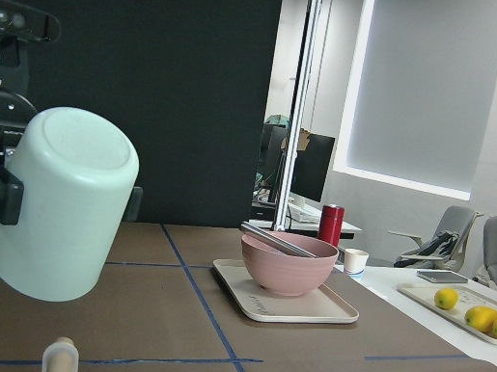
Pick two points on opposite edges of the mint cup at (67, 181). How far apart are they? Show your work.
True size ~ 12.5 cm
Endpoints: (23, 294), (94, 114)
Size in the image = sqrt((94 - 23)**2 + (294 - 114)**2) = 193 px
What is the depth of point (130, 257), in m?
1.02
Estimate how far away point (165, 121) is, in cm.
134.7
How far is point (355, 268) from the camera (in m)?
1.38
